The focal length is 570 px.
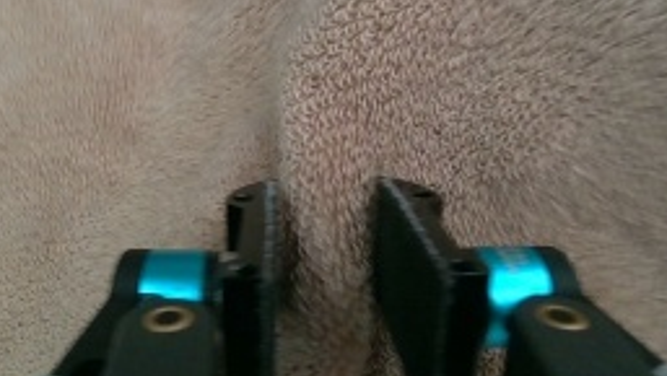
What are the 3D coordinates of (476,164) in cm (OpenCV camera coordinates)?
(3.2, -0.5, 13.4)

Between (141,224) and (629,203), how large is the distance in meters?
0.113

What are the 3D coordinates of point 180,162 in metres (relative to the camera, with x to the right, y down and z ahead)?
(-0.043, -0.007, 0.156)

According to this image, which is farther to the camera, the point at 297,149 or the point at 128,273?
the point at 297,149

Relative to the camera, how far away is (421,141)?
135 mm

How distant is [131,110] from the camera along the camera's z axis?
16.4 centimetres

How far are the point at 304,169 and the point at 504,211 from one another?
0.045 metres

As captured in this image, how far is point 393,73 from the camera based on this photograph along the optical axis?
13.4 cm

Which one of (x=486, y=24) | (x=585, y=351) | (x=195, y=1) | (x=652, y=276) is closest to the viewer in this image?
(x=585, y=351)

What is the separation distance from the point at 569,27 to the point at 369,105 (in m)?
0.050

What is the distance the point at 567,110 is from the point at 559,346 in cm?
8.0

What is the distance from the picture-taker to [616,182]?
5.02 inches

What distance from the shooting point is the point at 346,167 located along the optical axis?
125mm

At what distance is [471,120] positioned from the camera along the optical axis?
0.453 feet

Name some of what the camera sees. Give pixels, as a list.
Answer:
- towel (291, 92)

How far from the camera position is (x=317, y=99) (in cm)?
12.8

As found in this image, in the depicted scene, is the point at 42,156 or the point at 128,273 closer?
the point at 128,273

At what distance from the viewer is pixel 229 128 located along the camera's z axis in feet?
0.520
